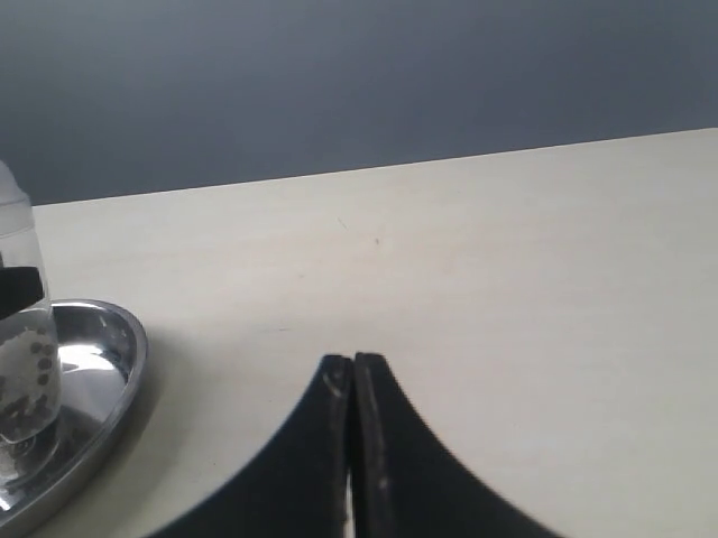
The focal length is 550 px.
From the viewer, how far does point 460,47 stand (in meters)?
0.723

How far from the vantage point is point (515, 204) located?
50.3 centimetres

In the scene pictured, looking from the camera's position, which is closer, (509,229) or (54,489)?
(54,489)

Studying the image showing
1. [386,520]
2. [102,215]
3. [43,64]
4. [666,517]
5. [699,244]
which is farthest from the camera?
[43,64]

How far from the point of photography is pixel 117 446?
1.091 ft

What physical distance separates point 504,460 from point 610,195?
29.0 centimetres

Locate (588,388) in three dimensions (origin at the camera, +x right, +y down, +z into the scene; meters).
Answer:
(0.134, 0.082, 0.323)

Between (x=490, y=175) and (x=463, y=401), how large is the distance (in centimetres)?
29.4

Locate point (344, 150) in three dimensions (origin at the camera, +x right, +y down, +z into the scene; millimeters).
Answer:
(-20, -149, 856)

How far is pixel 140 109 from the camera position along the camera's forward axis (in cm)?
81.8

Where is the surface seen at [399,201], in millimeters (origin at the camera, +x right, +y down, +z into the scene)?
(41, -45, 539)

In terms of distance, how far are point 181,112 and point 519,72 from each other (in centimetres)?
48.4

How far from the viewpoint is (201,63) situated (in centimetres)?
75.6

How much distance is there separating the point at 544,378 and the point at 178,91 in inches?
25.98

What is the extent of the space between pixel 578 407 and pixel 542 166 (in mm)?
305

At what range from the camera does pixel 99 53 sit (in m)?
0.750

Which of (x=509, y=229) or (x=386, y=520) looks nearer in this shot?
(x=386, y=520)

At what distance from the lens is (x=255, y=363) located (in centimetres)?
38.3

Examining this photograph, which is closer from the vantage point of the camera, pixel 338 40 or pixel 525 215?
pixel 525 215

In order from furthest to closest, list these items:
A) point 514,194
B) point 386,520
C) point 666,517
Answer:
1. point 514,194
2. point 666,517
3. point 386,520

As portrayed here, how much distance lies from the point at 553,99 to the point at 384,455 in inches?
30.30

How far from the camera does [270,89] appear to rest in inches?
30.83

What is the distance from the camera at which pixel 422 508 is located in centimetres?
6.4
